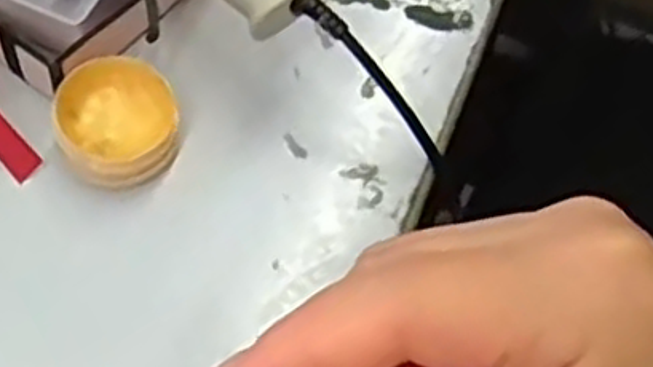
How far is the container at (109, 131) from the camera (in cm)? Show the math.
Edge pixels: (118, 56), (118, 189)
True size ≈ 5.8 cm
Size in the image = 189 - 56 = 133 px
Focal length ≈ 1020 px
Depth = focal length * true size / size in the image = 1020 * 5.8 / 133 = 44.5 cm
